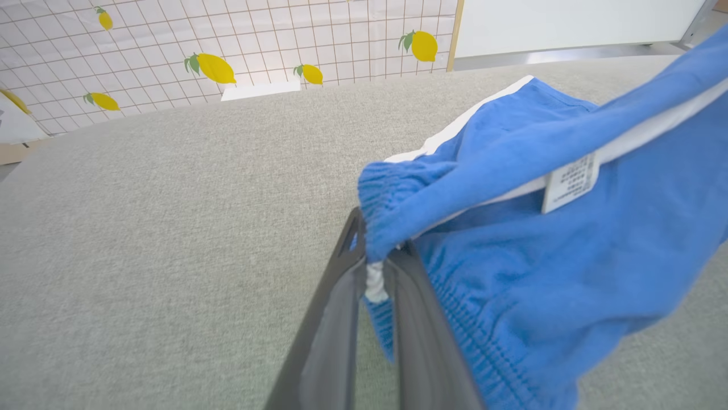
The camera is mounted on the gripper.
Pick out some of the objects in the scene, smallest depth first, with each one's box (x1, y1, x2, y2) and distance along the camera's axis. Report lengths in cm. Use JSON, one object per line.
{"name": "lemon print tablecloth", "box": [0, 0, 457, 135], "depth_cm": 69.6}
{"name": "white board", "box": [221, 79, 301, 101], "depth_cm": 79.9}
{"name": "white board", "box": [455, 0, 704, 58], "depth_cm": 96.7}

